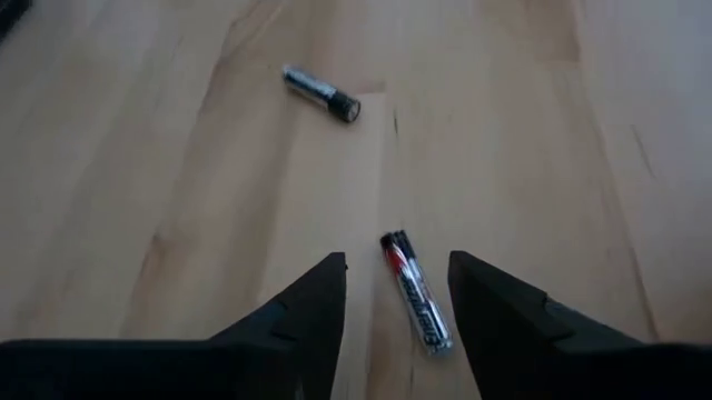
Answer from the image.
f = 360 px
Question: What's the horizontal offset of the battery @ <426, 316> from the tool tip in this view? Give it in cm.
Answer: Right by 1.2 centimeters

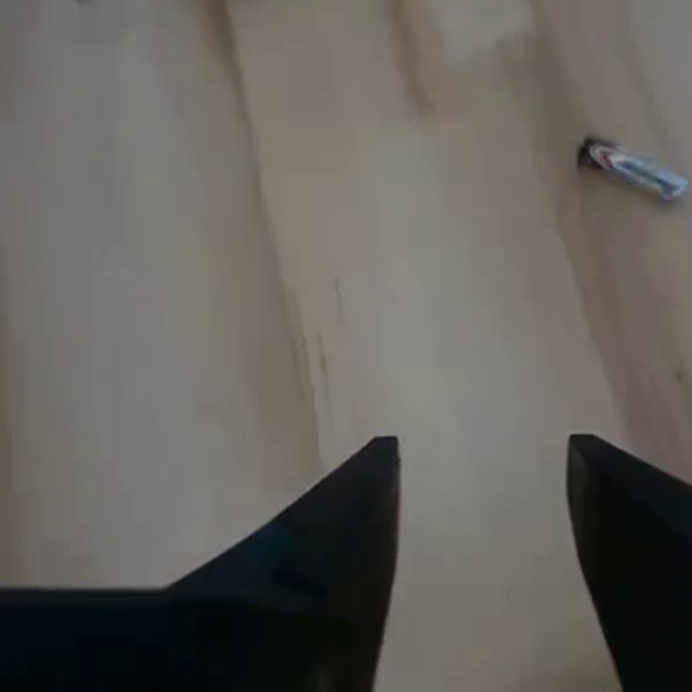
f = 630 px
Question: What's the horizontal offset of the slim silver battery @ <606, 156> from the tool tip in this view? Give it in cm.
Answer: Right by 6.7 centimeters

